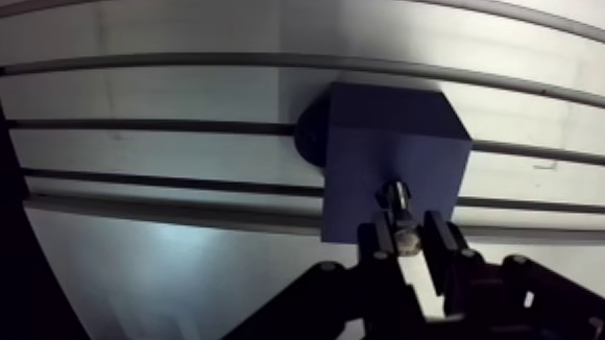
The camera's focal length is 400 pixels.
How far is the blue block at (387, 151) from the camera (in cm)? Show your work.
Physical size ≈ 8.0 cm
Opposite edges: (321, 169), (466, 131)
Size in the image = √((466 - 321)² + (169 - 131)²) = 150 px
Distance from the camera = focal length · physical size / size in the image = 400 · 8.0 / 150 = 21.3 cm
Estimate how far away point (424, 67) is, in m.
0.249
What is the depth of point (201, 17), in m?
0.226
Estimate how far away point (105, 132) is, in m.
0.272
